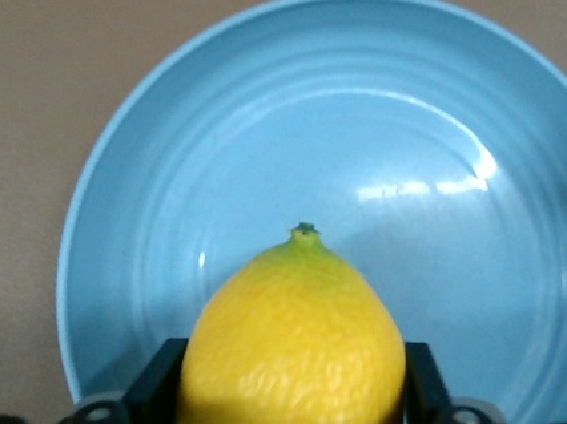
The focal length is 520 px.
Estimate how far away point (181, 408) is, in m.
0.124
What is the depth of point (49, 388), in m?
0.177
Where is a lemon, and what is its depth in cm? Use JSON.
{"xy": [293, 374], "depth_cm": 11.4}
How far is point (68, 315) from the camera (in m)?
0.155
